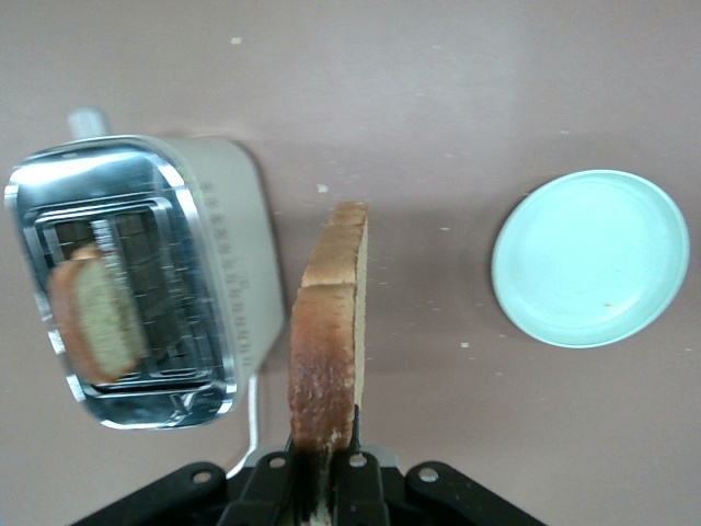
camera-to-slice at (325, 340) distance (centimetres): 11.4
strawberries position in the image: Not found.
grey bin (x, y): Not in the image.
